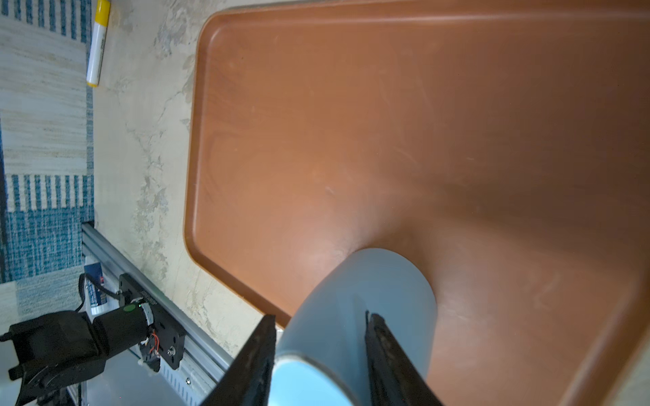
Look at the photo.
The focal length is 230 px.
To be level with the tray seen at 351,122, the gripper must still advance 12.7 cm.
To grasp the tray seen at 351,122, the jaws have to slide right.
